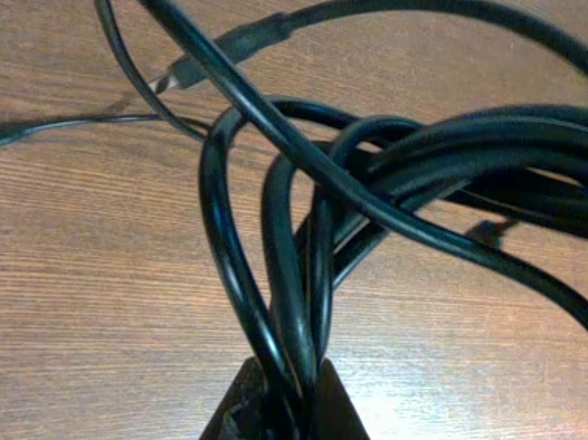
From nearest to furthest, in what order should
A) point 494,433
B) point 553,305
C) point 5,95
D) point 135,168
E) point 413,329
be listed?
point 5,95
point 135,168
point 413,329
point 494,433
point 553,305

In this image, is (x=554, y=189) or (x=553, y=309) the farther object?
(x=553, y=309)

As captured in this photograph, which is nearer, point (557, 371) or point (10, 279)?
point (10, 279)

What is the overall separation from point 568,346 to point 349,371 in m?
0.246

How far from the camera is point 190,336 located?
286 millimetres

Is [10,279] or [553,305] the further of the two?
[553,305]

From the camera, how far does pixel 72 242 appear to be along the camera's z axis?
256 mm

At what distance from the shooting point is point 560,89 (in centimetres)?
46.3

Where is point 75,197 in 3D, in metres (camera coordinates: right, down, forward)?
(-0.112, -0.012, 0.257)

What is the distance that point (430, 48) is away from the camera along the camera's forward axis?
0.382m

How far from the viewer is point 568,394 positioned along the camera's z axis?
1.507 ft

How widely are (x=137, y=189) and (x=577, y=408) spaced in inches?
17.37

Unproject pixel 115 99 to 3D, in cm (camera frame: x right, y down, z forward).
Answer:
(-9.5, -6.4, 26.7)

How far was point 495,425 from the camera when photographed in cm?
41.0

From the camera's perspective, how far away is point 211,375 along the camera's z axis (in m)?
0.292

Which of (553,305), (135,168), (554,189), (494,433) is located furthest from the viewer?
(553,305)

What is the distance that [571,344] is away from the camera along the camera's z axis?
1.517 ft

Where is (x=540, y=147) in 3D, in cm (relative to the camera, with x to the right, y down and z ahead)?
(4.5, -1.3, 9.1)

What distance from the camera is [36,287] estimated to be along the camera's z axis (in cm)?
24.8

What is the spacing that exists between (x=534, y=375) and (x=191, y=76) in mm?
374

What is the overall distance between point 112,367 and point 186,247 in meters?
0.074

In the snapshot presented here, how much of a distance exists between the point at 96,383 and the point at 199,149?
13.6cm

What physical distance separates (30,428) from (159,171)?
14.3 centimetres
